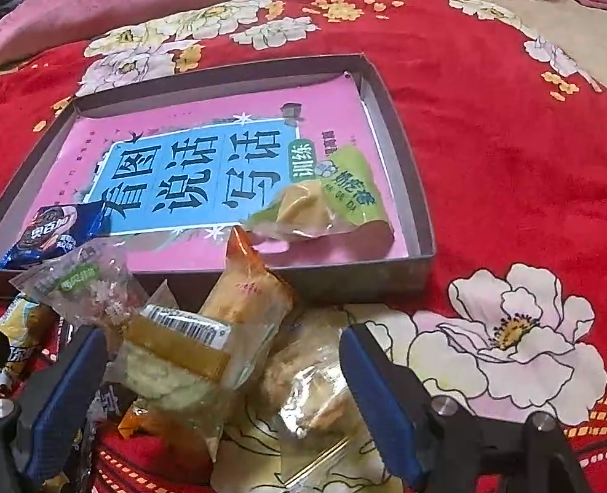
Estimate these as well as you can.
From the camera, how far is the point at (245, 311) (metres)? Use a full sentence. The point at (245, 311) has a depth from the camera of 0.143 m.
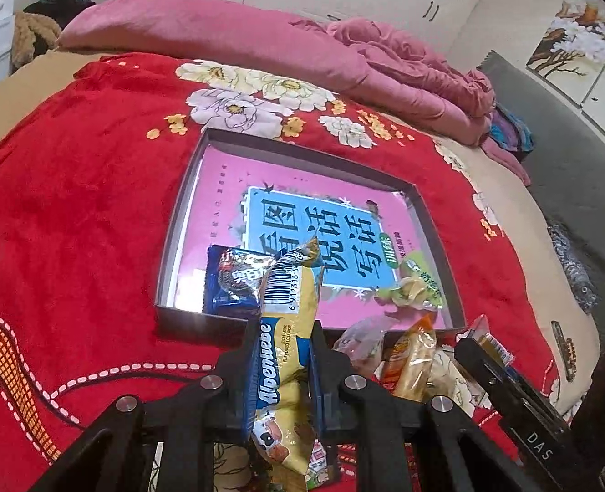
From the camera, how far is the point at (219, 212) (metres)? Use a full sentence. The point at (219, 212) has a depth from the camera of 0.266 m.
